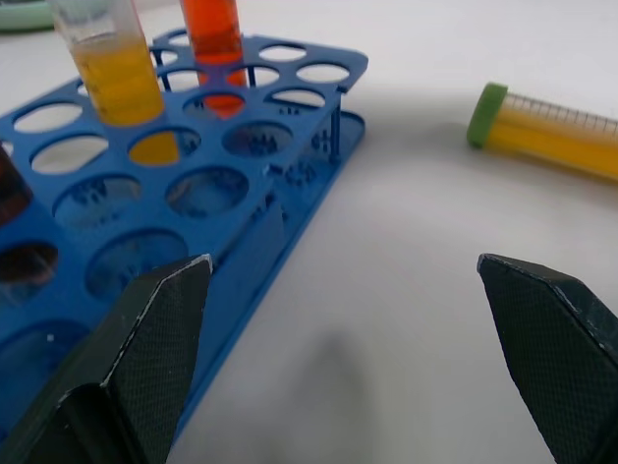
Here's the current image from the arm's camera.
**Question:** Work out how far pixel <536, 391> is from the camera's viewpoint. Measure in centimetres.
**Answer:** 7.7

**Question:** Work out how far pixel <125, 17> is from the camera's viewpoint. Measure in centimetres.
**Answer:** 14.7

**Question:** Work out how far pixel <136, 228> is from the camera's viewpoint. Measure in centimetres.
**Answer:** 12.1

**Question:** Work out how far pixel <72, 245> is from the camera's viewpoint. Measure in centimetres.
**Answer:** 11.7

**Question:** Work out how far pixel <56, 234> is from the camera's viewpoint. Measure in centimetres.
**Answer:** 12.0

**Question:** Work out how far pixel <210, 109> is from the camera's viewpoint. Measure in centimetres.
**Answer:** 19.3

